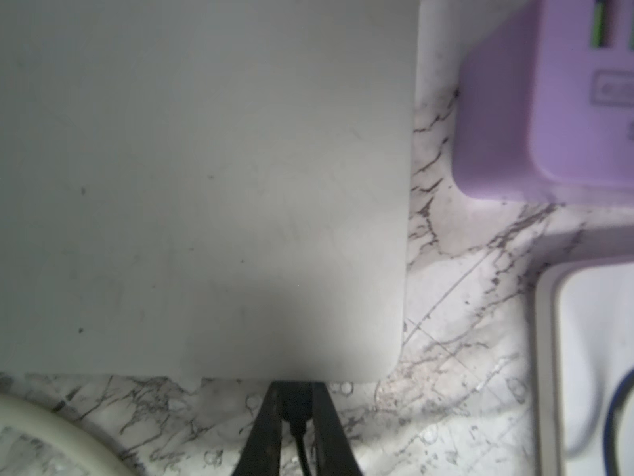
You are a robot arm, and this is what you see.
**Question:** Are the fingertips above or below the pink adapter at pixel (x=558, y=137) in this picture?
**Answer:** Below

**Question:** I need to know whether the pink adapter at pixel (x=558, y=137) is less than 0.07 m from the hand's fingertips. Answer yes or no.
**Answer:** No

